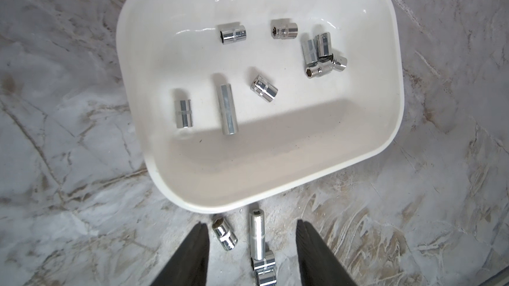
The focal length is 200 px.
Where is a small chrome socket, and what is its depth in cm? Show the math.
Pixel: (220, 226)
Opposite edges: (216, 219), (233, 248)
Size in pixels = √((233 - 216)² + (248 - 219)²) = 34 px
Real size ≈ 3.5 cm
Distance = focal length × real size / size in pixels = 200 × 3.5 / 34 = 20.6 cm
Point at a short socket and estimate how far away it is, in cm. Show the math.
Pixel: (261, 86)
Opposite edges: (254, 80), (274, 96)
Size in pixels = √((274 - 254)² + (96 - 80)²) = 26 px
Real size ≈ 2.8 cm
Distance = focal length × real size / size in pixels = 200 × 2.8 / 26 = 21.5 cm
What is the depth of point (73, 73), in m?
0.17
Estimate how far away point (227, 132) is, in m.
0.21
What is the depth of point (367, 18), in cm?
20.1
